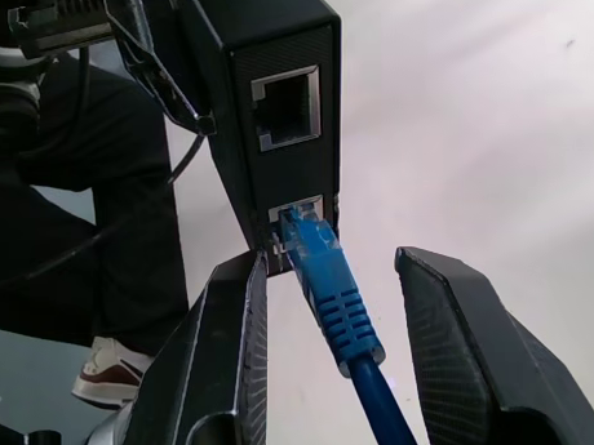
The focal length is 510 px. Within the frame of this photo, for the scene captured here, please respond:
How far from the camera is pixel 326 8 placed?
0.087 meters

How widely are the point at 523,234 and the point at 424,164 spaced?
65mm

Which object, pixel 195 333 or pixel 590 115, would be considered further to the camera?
pixel 590 115

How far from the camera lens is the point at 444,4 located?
1.044 ft

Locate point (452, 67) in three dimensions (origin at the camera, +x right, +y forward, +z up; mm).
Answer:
(89, 293, 88)

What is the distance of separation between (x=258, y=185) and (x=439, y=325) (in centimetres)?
4.7

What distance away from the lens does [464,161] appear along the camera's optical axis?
10.01 inches

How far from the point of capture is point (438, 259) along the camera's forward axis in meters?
0.088

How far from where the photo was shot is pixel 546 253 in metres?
0.210

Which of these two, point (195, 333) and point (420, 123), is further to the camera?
point (420, 123)

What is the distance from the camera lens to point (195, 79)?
0.335 ft

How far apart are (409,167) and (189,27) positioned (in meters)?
0.187

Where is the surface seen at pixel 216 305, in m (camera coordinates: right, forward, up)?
(-0.012, 0.073, -0.012)

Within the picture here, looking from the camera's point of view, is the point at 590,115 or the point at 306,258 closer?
the point at 306,258

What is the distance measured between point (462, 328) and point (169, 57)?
0.075 m

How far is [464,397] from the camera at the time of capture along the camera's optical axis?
0.212ft

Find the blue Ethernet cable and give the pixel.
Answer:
[331, 292]

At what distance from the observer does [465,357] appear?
65 mm
